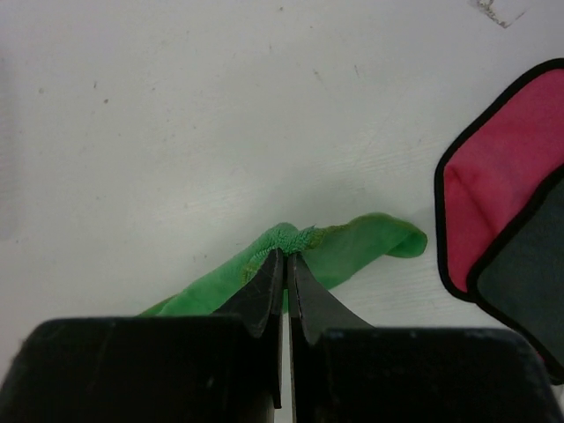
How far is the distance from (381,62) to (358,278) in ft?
0.73

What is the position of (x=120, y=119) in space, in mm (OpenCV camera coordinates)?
(-213, -123, 435)

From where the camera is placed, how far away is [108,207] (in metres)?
0.45

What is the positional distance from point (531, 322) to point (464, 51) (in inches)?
10.33

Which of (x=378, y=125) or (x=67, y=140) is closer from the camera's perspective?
(x=378, y=125)

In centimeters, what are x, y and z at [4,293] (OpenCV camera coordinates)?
(-42.1, 11.4, 50.7)

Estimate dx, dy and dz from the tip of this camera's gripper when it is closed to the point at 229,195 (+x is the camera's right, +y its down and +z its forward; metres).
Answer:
(-0.067, -0.043, 0.253)

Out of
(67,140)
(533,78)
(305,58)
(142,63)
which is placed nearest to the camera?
(533,78)

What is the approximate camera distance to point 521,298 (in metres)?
0.32

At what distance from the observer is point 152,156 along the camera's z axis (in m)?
0.43

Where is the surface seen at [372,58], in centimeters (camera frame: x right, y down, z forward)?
(8.5, -16.2, 35.2)

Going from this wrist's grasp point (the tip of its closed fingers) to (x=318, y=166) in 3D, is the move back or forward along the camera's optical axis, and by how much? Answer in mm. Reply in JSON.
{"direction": "forward", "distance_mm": 224}

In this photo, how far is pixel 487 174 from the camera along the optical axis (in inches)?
12.39

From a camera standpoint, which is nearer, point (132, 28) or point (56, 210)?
point (132, 28)

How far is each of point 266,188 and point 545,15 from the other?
1.013 ft

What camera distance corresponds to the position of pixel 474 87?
0.33m

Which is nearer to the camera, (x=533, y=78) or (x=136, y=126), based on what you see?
(x=533, y=78)

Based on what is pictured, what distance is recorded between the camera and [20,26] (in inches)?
18.43

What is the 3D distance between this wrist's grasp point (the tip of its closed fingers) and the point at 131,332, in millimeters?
117

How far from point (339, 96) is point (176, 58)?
202 mm

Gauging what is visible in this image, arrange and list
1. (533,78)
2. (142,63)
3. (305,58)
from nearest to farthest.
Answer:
(533,78) → (305,58) → (142,63)

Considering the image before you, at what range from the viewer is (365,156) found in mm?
360

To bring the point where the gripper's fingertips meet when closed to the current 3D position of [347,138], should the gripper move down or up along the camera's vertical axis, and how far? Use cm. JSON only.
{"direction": "up", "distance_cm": 10.0}

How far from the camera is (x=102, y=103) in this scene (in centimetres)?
44.1

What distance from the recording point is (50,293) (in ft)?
1.59

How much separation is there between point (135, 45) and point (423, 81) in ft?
1.12

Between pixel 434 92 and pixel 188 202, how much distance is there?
0.30 m
